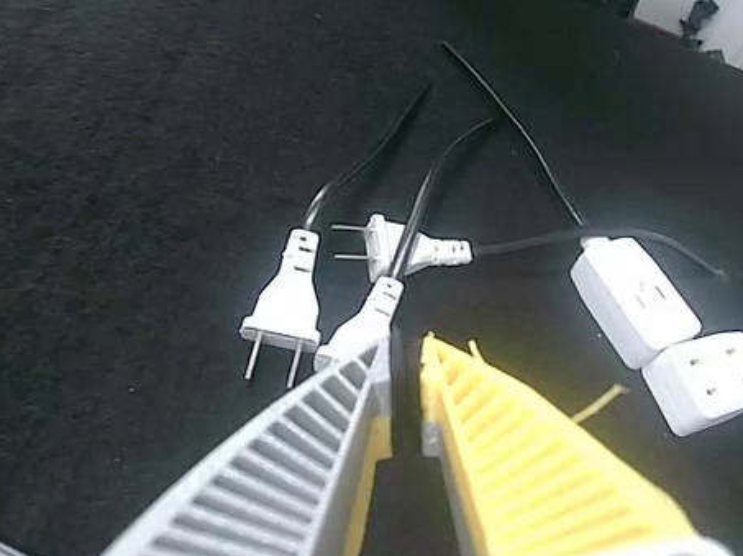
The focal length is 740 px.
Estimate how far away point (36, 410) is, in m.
0.201
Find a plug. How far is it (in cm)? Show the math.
Position in the image: (715, 376)
Edge pixels: (691, 342), (729, 417)
Span in pixels = sqrt((729 - 691)**2 + (417 - 342)**2) = 84 px
Actual span ~ 2.9 cm
Distance from the camera = focal length * actual span / span in pixels = 740 * 2.9 / 84 = 25.5 cm
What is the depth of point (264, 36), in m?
0.320
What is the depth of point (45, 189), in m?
0.241
